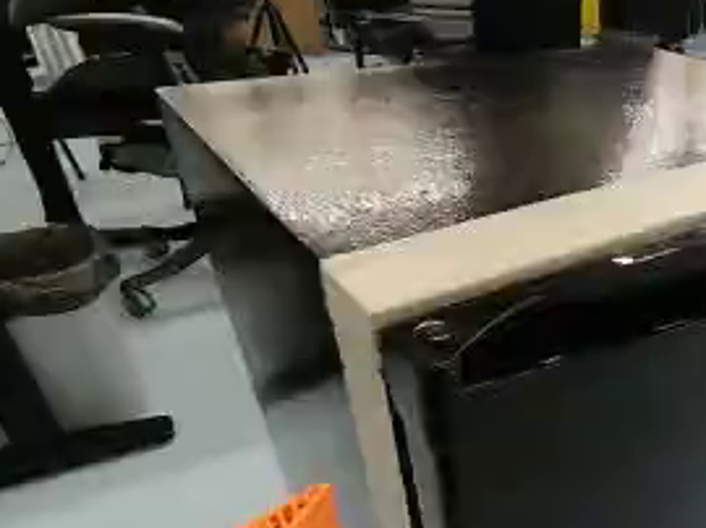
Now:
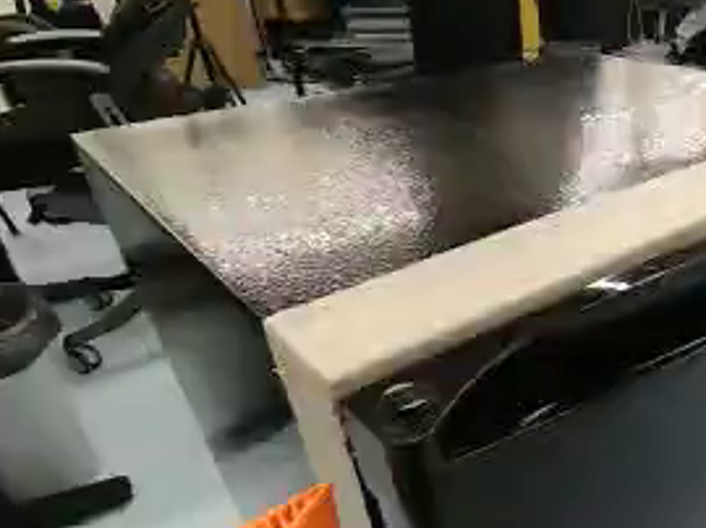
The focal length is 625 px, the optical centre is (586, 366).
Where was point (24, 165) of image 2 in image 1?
[96, 114]
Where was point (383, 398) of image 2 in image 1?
[415, 331]
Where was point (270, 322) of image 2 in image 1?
[325, 264]
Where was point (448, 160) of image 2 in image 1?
[494, 137]
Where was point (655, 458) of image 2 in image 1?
[652, 418]
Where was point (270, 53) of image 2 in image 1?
[334, 22]
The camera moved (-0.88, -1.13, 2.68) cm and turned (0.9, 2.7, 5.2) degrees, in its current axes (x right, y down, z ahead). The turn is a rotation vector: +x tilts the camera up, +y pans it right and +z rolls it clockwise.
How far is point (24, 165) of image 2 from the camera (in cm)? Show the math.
In image 1: (96, 114)
Lens distortion: too large to triangulate
Depth by eye ≈ 125.9 cm
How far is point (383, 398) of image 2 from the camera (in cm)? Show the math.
In image 1: (415, 331)
Lens distortion: small
Corrected for the turn = (415, 331) rotated by (-0.9, -2.7, -5.2) degrees = (381, 358)
Disparity in y = 358 − 398 = -40 px
Pixels from centre = 358 − 366 = -8 px
Depth = (focal length × move down − pixels from centre × move ahead) ÷ disparity = (625 × (-1.13) − (-8) × 2.68) ÷ (-40) = (-706.25 − (-21.44)) ÷ (-40) = -684.81 ÷ (-40) = 17.1 cm
